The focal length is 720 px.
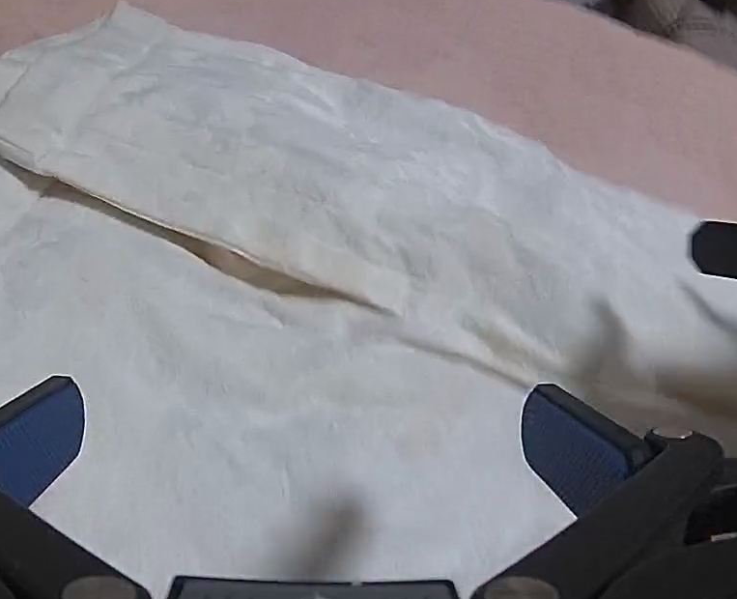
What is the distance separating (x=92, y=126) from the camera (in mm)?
267

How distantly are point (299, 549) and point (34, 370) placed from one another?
97mm

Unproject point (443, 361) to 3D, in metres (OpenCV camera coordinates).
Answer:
(0.028, 0.023, 0.267)

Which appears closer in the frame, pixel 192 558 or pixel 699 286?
pixel 192 558

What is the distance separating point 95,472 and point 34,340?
0.047 m

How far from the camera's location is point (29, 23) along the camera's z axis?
34.7cm

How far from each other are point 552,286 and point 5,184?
0.221 meters

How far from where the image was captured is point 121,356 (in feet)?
0.721

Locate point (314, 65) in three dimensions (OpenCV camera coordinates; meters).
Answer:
(-0.032, -0.141, 0.417)

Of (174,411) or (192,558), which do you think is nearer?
(192,558)

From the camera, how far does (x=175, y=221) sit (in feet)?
0.848

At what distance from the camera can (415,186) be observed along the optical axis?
0.299 m

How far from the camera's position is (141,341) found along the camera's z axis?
226 mm

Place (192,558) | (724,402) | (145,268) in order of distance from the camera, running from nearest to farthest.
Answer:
(192,558) → (145,268) → (724,402)

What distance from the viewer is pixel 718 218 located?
46.6 cm

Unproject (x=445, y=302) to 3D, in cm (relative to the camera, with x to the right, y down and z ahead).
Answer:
(3.0, 0.2, 28.0)

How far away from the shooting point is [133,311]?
0.761 ft

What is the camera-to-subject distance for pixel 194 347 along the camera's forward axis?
0.766ft

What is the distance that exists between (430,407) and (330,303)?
0.055 metres

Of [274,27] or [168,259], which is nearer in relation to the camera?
[168,259]

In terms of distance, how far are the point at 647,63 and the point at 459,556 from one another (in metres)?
0.596

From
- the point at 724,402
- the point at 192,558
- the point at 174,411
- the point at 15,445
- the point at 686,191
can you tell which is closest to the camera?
the point at 15,445

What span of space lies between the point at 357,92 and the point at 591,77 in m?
0.264
